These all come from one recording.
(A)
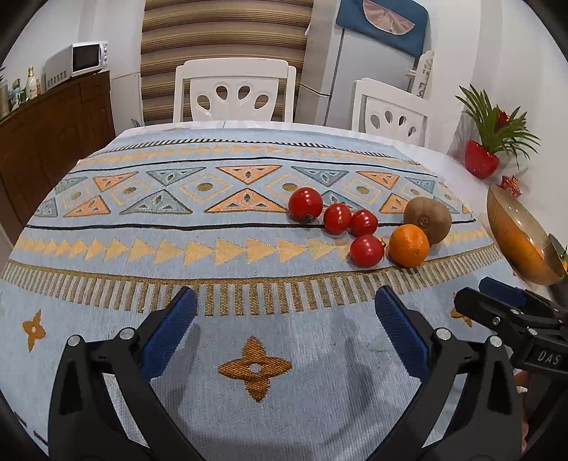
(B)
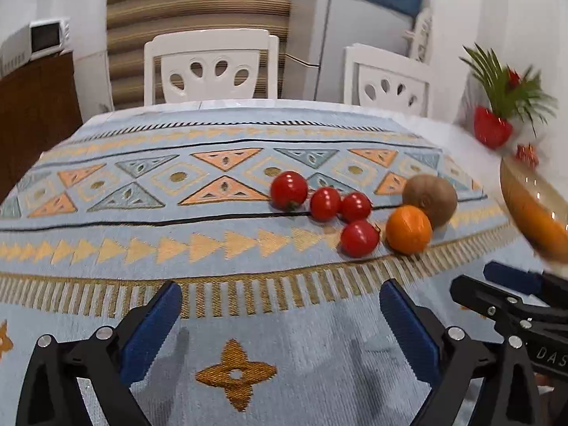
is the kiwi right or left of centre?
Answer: right
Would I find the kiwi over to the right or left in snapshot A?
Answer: right
